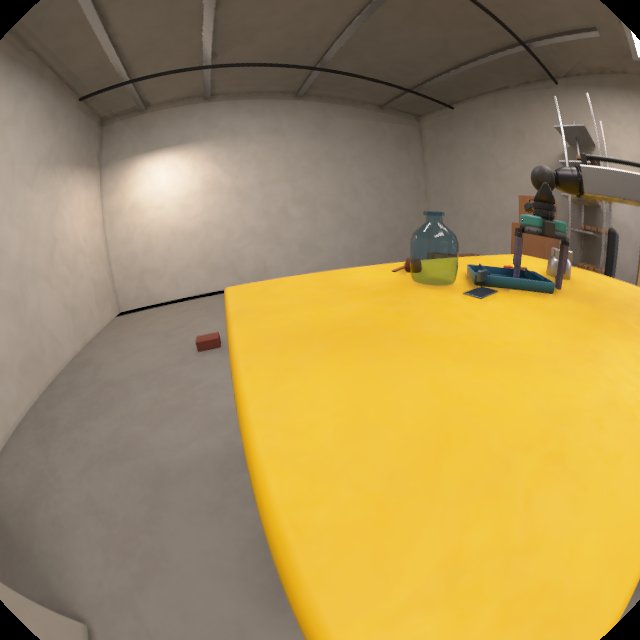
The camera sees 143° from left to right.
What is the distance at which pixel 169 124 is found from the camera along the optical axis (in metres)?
2.964

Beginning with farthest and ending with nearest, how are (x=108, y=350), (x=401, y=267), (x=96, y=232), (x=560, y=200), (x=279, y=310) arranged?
(x=96, y=232) > (x=560, y=200) > (x=108, y=350) > (x=401, y=267) > (x=279, y=310)

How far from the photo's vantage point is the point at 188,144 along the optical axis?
3247 millimetres

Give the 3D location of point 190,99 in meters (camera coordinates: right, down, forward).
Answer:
(-2.285, -3.891, 2.910)

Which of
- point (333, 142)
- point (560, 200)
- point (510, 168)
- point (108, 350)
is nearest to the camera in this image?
point (108, 350)

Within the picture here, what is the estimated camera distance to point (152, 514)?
2.217ft

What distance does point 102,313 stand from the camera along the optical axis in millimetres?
2992

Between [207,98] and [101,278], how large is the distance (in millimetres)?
3578

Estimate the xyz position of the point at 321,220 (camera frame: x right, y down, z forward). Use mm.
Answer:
(28, -1876, 4587)

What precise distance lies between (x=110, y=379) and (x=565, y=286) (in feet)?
9.267

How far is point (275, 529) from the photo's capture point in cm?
10.4

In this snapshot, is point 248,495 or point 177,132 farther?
point 177,132

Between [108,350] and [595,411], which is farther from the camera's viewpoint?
[108,350]

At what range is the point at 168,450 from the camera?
1.034 m

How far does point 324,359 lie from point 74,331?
359.5 centimetres

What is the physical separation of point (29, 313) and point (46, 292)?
0.418m

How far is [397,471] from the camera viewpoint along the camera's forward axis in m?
0.134

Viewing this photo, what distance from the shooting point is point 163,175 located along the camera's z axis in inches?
129.09

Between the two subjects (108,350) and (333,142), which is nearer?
(108,350)

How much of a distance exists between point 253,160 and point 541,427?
4819 millimetres

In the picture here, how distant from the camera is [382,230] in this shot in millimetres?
5117

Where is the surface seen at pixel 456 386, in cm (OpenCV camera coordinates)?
(12.3, 6.0, 20.4)

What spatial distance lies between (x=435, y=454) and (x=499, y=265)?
2.987ft
